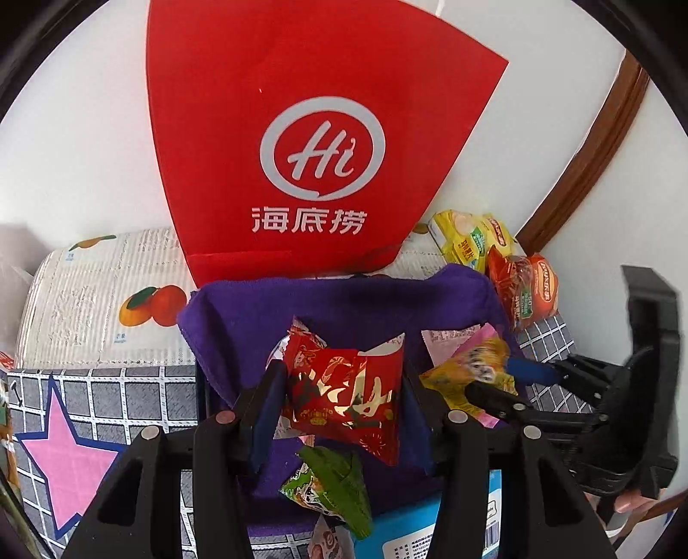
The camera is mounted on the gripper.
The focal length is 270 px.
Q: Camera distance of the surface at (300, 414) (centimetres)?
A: approximately 10 cm
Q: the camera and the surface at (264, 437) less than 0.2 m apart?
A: yes
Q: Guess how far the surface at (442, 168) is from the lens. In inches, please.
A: approximately 7 in
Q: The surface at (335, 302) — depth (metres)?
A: approximately 0.25 m
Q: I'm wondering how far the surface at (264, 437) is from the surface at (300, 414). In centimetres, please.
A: approximately 3 cm
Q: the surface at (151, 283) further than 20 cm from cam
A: yes
